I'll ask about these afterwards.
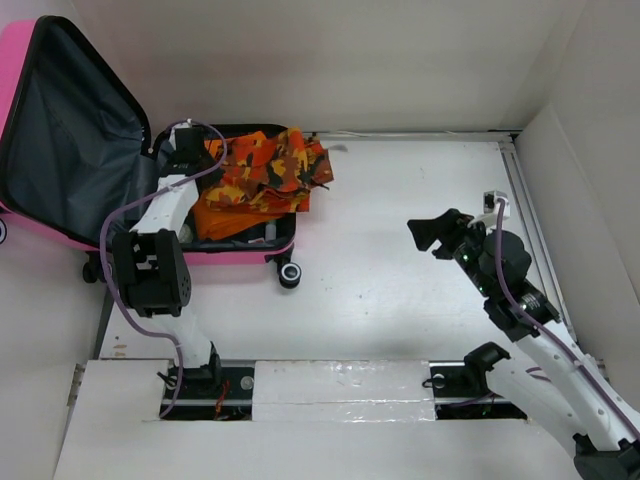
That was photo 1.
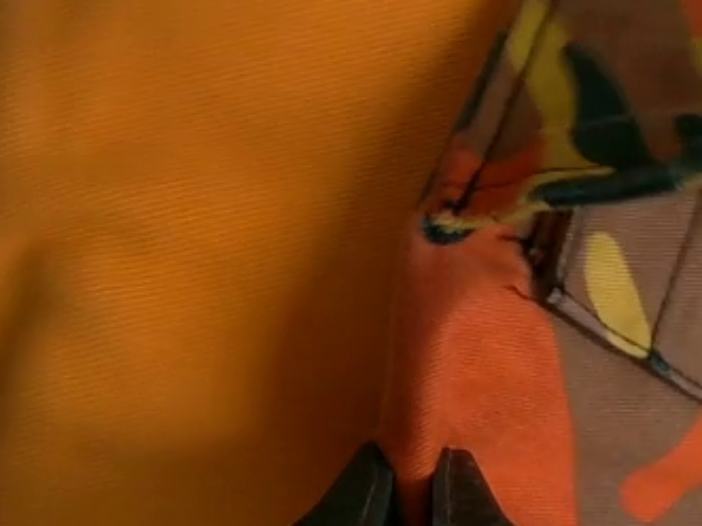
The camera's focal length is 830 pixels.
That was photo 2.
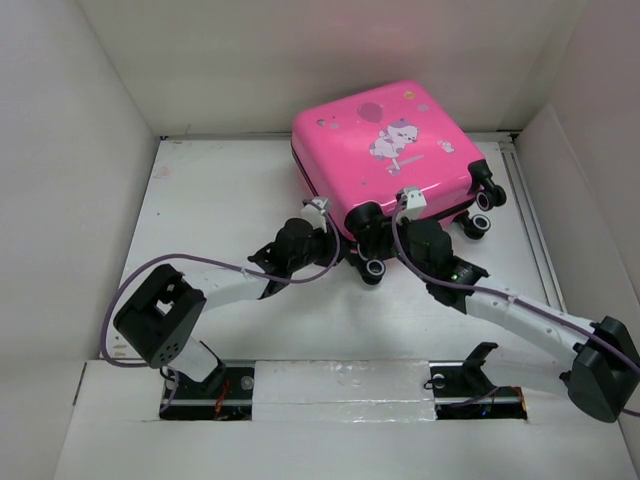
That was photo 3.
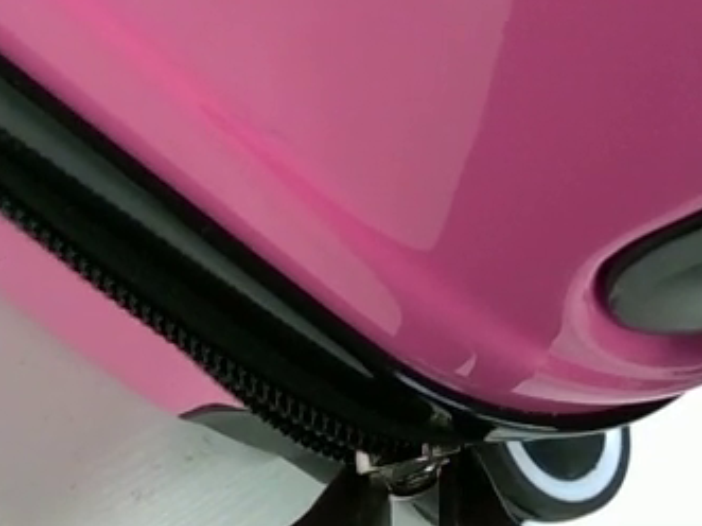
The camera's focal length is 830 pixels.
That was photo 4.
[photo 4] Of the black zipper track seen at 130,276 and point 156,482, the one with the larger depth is point 156,482.
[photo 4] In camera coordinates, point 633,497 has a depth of 289 millimetres.
